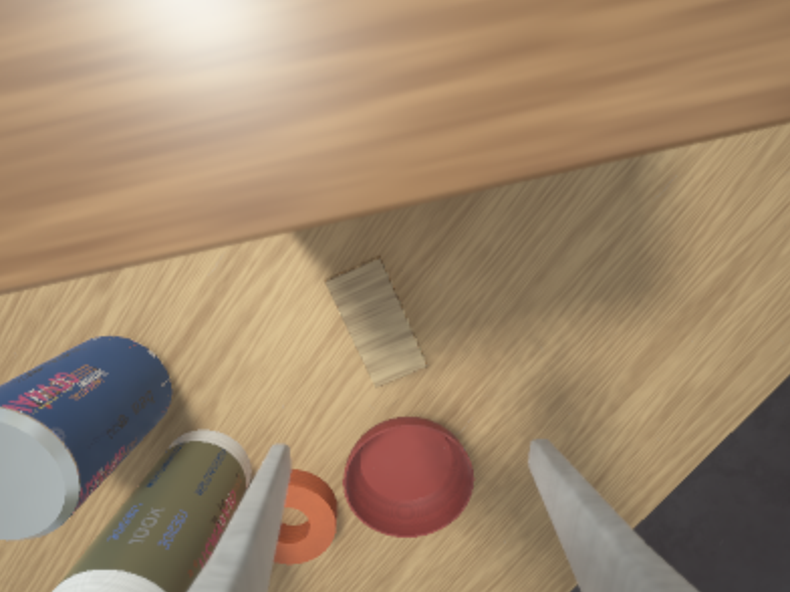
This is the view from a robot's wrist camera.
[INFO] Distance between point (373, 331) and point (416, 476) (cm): 11.8 centimetres
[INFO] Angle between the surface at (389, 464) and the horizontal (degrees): 0°
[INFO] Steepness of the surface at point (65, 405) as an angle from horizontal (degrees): 90°
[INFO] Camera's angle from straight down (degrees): 13°
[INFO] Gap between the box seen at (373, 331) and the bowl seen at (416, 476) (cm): 2.3 centimetres
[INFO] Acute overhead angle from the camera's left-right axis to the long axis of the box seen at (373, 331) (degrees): 67°
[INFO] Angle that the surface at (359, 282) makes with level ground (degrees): 1°
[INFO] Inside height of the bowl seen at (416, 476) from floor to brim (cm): 2.5 centimetres
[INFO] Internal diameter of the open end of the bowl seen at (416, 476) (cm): 8.6 centimetres
